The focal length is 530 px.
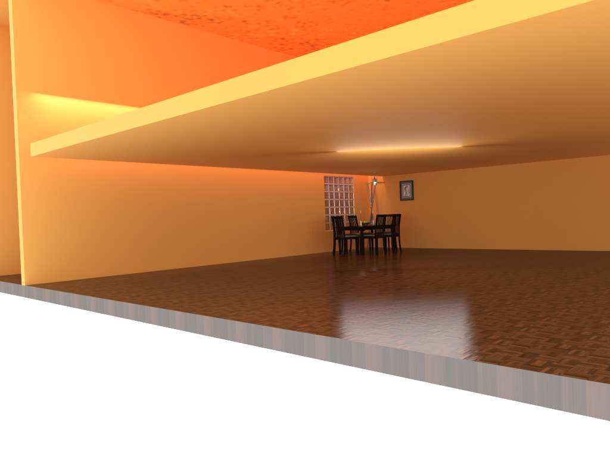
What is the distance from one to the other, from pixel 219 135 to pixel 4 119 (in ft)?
17.3

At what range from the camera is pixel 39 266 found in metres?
7.36

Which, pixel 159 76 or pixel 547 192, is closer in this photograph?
pixel 159 76

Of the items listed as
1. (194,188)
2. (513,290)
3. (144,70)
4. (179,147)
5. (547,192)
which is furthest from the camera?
(547,192)

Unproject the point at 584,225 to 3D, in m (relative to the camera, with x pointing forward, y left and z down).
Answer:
(9.74, -5.15, -0.07)

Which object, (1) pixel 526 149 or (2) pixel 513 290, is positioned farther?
(1) pixel 526 149

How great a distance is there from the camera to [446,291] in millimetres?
5331

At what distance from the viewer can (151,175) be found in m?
8.66

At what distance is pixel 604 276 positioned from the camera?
19.8 feet

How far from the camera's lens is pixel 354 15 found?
29.5 ft

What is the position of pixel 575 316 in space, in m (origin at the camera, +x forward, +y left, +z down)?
(3.85, -1.98, 0.64)

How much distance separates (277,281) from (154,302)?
1796 mm

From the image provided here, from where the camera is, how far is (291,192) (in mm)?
11049

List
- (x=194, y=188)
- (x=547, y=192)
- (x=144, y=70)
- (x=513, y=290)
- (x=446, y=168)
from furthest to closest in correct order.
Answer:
(x=446, y=168) → (x=547, y=192) → (x=194, y=188) → (x=144, y=70) → (x=513, y=290)

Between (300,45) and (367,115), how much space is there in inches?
242

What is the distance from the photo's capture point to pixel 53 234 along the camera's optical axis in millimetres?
7514

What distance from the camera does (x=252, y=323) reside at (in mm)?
4030

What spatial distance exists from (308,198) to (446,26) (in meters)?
8.63

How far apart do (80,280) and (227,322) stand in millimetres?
4266

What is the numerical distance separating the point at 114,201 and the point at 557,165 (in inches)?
314

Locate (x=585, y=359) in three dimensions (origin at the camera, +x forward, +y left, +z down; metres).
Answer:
(2.77, -1.47, 0.68)

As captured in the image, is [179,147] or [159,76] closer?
[179,147]

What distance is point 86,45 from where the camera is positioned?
7881mm
